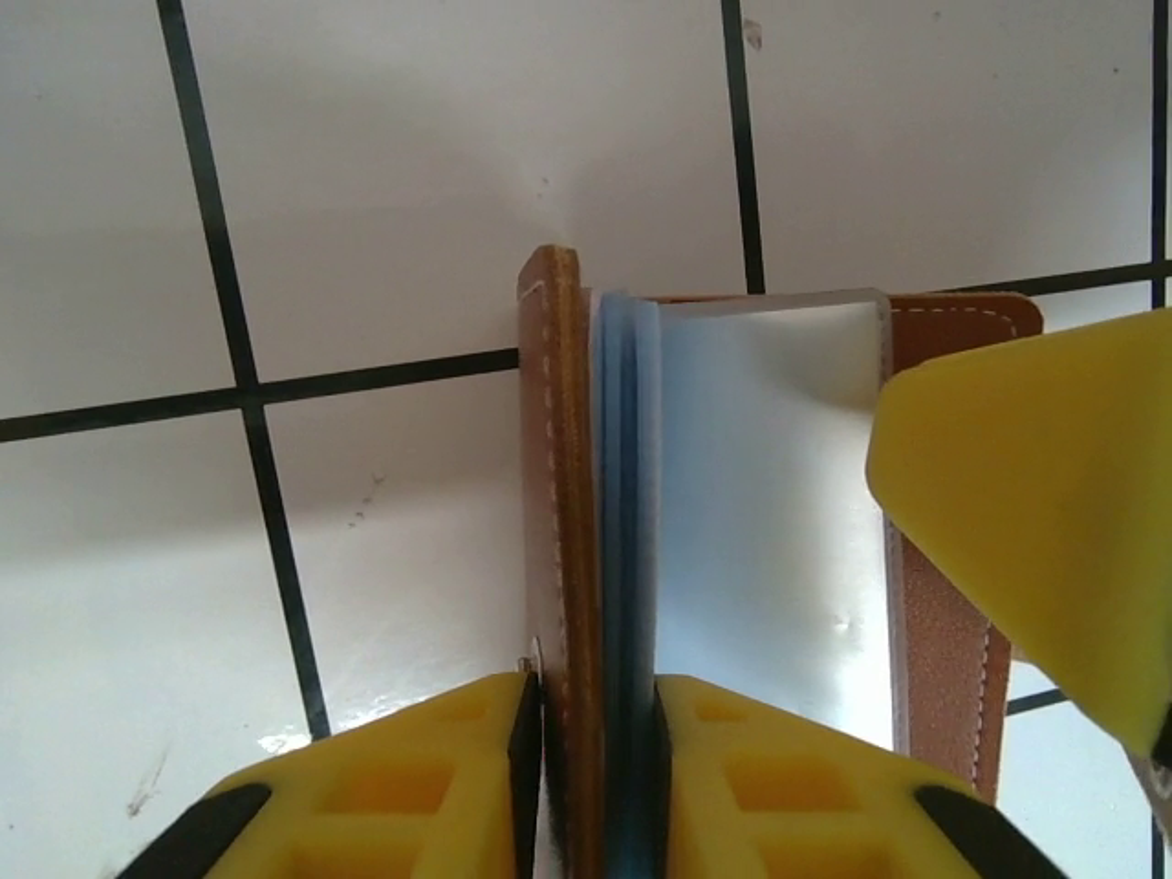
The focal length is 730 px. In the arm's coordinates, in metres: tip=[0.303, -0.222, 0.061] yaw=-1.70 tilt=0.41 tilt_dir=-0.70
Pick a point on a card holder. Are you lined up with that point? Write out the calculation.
Card holder: at (958, 658)
Going straight down, the gripper lands at: (593, 707)
Gap right in the picture ≈ 0.079 m
Gap up in the picture ≈ -0.014 m, after correcting for the viewing angle (in raw pixels, the point is above the landing spot)
Picture right, in the arm's axes = (cos(yaw), sin(yaw)) = (cos(-1.70), sin(-1.70)) = (-0.129, -0.992)
Picture up, in the arm's axes = (-sin(yaw), cos(yaw)) = (0.992, -0.129)
Move = gap right * picture right + gap up * picture up = 0.079 * (-0.129, -0.992) + (-0.014) * (0.992, -0.129) = (-0.024, -0.077) m
Target = tip + move = (0.303, -0.222) + (-0.024, -0.077) = (0.279, -0.299) m
Distance to move = sqrt((-0.024)^2 + (-0.077)^2) = 0.081 m
Lined up (within 0.02 m)? 0.081 >= 0.02, so no
